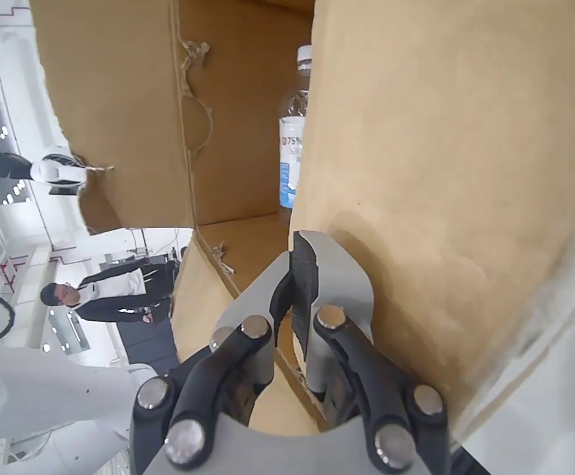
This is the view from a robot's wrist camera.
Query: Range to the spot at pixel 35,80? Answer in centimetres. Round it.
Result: about 541 centimeters
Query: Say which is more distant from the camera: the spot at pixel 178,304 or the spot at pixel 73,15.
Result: the spot at pixel 178,304
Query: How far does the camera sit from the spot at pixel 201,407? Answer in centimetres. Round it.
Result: about 6 centimeters
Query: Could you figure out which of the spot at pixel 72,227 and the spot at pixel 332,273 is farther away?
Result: the spot at pixel 72,227
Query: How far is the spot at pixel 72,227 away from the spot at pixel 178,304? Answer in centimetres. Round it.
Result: about 779 centimeters
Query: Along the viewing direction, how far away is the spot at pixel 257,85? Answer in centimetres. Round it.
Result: about 31 centimeters
